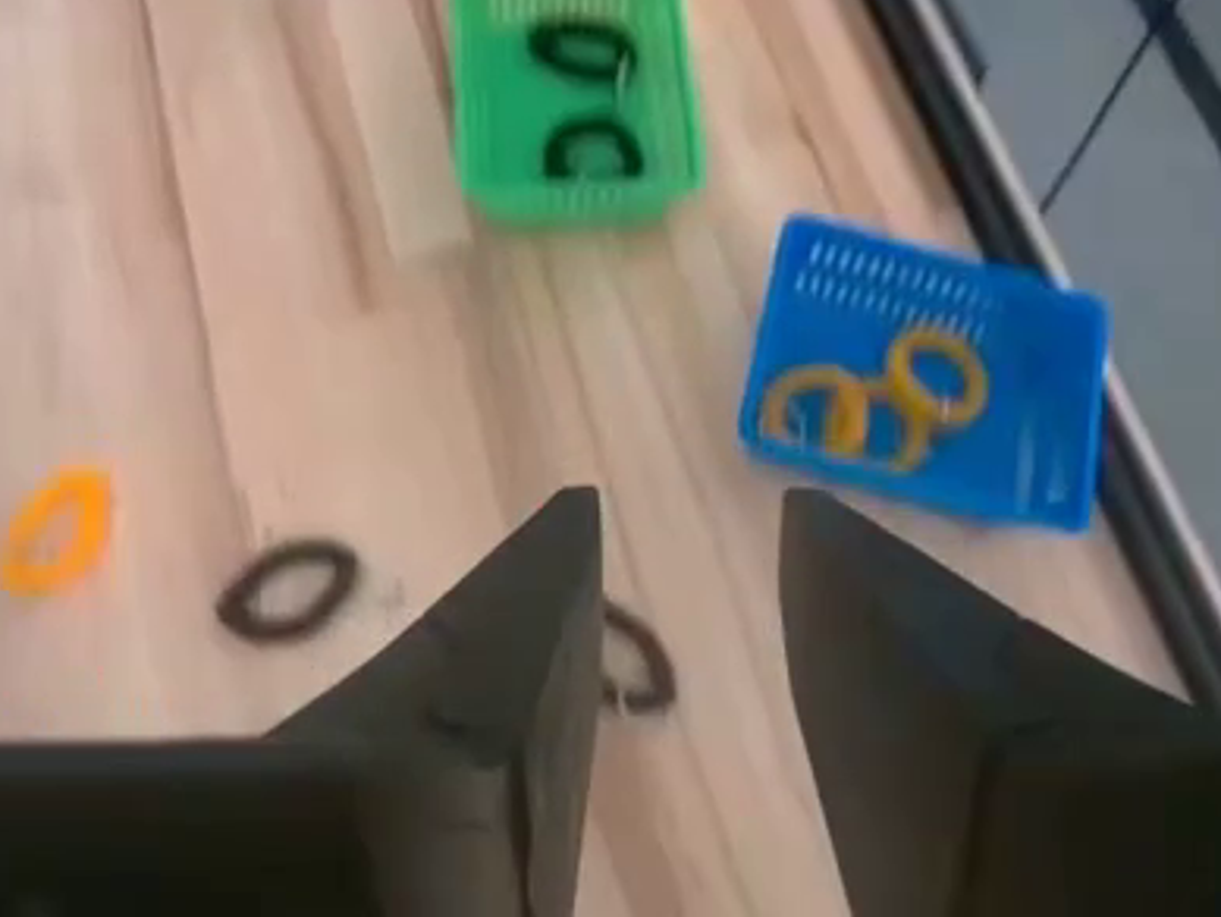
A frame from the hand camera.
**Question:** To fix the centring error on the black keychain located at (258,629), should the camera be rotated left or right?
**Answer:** left

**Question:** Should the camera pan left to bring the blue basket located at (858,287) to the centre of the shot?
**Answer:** no

